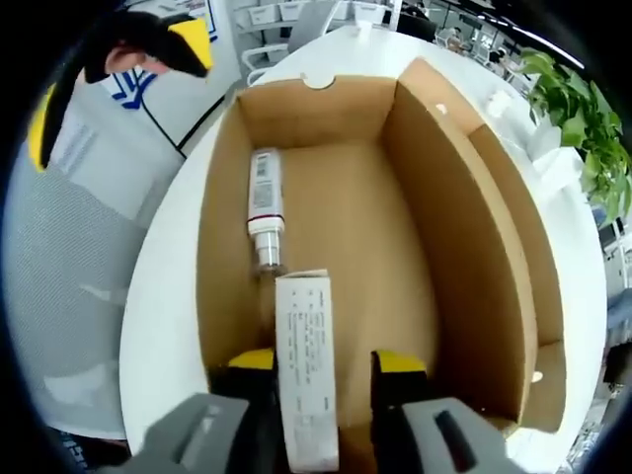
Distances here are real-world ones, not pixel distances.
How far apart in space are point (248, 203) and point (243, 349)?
109mm

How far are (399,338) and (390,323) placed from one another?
15 mm

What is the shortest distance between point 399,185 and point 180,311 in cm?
24.7

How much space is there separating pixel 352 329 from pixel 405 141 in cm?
17.3

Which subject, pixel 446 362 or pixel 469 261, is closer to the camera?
pixel 469 261

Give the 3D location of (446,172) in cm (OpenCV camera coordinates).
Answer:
(8.8, -5.8, 12.2)

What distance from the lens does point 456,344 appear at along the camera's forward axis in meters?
0.127

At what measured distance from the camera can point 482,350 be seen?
0.098 meters

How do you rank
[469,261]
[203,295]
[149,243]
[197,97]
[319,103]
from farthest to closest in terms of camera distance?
[197,97] → [149,243] → [319,103] → [469,261] → [203,295]

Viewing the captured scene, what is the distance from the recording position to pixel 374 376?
82 millimetres

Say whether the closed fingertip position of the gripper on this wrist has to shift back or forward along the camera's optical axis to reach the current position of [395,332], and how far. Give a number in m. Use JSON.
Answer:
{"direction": "forward", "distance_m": 0.021}

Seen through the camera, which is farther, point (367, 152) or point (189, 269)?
point (367, 152)

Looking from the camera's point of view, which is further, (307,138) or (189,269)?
(307,138)

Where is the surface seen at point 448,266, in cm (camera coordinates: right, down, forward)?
(9.5, 0.9, 13.8)

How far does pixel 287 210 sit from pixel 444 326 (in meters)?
0.170

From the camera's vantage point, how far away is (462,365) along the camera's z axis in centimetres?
11.5

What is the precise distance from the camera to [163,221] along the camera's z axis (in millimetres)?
185

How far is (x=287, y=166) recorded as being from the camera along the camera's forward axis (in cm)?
19.9

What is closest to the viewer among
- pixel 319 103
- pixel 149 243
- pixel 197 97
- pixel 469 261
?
pixel 469 261

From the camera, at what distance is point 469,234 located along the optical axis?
4.39 inches

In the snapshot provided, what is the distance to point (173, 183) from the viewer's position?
20.4 cm

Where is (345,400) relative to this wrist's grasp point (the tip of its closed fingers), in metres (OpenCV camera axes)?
(0.005, 0.057, 0.002)

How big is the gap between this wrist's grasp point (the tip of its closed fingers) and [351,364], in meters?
0.033

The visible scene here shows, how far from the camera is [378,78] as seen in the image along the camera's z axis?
13.5cm

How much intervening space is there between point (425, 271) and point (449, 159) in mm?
95

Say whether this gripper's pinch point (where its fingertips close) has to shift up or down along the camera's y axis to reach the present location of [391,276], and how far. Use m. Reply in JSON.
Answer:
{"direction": "up", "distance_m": 0.036}

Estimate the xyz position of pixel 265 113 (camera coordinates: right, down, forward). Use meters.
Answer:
(-0.055, -0.131, 0.155)
